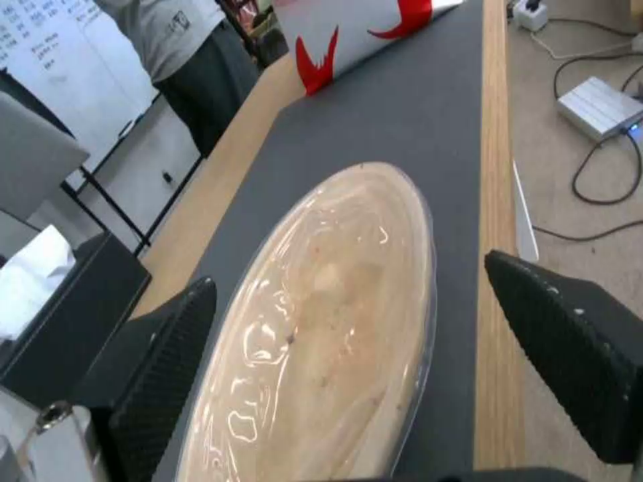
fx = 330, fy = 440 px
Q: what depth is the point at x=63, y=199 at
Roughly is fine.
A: About 237 centimeters from the camera.
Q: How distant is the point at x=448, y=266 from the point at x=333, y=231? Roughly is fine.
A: Estimated: 8 centimeters.
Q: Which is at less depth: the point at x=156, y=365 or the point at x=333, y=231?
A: The point at x=156, y=365 is nearer.
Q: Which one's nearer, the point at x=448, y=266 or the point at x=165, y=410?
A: The point at x=165, y=410 sits closer.
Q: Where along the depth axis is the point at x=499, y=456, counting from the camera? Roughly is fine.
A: Approximately 16 centimeters.
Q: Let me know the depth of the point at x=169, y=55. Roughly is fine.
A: The camera is 112 centimeters from the point at x=169, y=55.
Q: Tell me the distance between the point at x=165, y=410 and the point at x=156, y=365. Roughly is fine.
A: approx 1 centimeter
